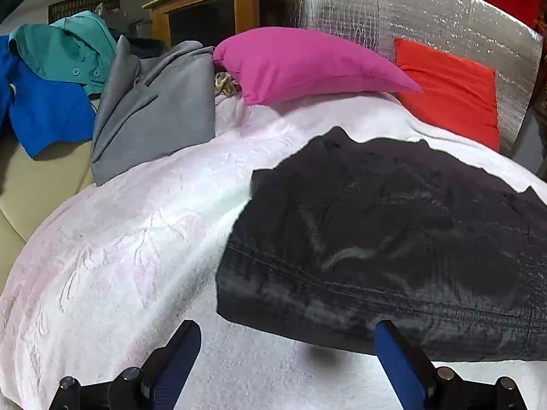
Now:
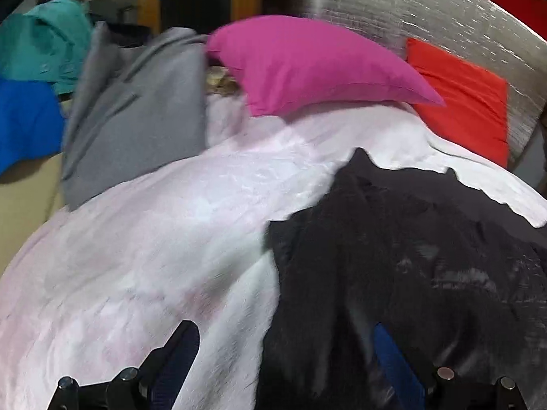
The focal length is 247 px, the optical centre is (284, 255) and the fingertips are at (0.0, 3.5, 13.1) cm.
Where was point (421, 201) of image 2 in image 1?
[381, 155]
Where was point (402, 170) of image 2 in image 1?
[373, 140]
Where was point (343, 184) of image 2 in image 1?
[312, 145]
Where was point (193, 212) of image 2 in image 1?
[199, 176]
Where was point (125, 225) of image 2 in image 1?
[144, 190]
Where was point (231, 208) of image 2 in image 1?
[228, 171]
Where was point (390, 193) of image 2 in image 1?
[354, 151]
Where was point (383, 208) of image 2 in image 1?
[344, 160]
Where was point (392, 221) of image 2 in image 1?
[350, 165]
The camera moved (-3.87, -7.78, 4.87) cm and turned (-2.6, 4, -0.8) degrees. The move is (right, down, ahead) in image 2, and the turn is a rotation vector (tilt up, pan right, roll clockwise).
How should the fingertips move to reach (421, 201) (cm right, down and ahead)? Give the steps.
Match in image 1: (381, 155)
Lens distortion: too large to triangulate
Depth by eye ≈ 23.3 cm
Right of the camera ≈ 14.9 cm
Down from the camera ≈ -5.9 cm
Offset = (right, down, depth) - fingertips = (14.9, -5.9, 23.3) - (0.0, 3.5, 13.1) = (14.9, -9.4, 10.2) cm
Is that point where the fingertips would close? no
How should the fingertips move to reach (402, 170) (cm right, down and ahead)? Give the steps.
Match in image 1: (373, 140)
Lens distortion: large, but it mostly cancels out here
Corrected for the turn = (373, 140) rotated by (2.6, -4, 0.8) degrees = (357, 130)
Disparity in x = 357 - 402 = -45 px
Pixels from centre = 357 - 284 = 73 px
Depth = (focal length * move right - pixels from centre * move ahead) / disparity = (247 * (-3.87) - 73 * 4.87) / (-45) = (-955.89 - 355.51) / (-45) = -1311.4 / (-45) = 29.1 cm
Right of the camera ≈ 15.9 cm
Down from the camera ≈ -11.4 cm
Offset = (right, down, depth) - fingertips = (15.9, -11.4, 29.1) - (0.0, 3.5, 13.1) = (15.9, -14.9, 16.0) cm
Is that point where the fingertips would close? no
